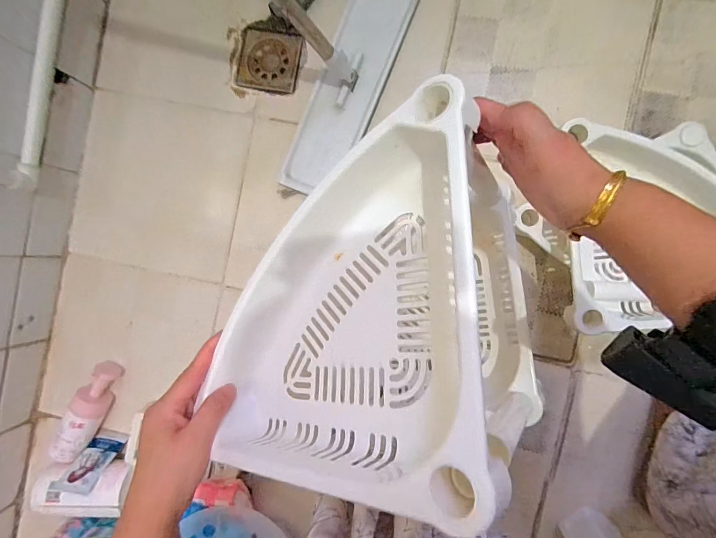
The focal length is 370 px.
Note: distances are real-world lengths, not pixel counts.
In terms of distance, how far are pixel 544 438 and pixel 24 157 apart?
927 millimetres

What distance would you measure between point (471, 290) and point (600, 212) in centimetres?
11.8

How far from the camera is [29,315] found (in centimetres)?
63.8

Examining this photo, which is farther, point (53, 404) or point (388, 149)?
point (53, 404)

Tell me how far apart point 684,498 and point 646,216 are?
1.360 ft

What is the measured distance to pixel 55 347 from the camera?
0.688m

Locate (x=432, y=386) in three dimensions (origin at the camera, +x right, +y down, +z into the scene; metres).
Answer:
(0.054, 0.086, 0.268)

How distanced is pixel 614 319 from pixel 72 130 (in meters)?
0.898

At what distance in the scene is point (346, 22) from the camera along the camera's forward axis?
0.611 m

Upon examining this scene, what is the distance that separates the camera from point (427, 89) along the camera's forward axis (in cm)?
25.9

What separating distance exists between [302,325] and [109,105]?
0.633 m

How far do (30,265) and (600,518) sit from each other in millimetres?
1004

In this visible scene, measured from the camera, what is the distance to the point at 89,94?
2.158ft

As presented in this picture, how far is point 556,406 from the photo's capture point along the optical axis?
1.947ft

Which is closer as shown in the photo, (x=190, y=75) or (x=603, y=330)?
(x=603, y=330)

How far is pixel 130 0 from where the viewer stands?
0.651m

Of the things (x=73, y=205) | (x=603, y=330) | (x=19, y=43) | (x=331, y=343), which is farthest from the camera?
(x=73, y=205)

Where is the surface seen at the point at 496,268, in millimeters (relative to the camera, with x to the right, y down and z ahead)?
(183, 0, 481)

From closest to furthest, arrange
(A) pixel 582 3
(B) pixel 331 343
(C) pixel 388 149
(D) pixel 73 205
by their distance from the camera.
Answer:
(C) pixel 388 149, (B) pixel 331 343, (A) pixel 582 3, (D) pixel 73 205

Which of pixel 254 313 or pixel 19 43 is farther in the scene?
pixel 19 43

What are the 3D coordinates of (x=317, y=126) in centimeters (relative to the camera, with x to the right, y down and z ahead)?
(-6.9, -24.2, 62.3)

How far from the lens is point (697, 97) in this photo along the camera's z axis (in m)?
0.570

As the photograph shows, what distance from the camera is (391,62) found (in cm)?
60.6
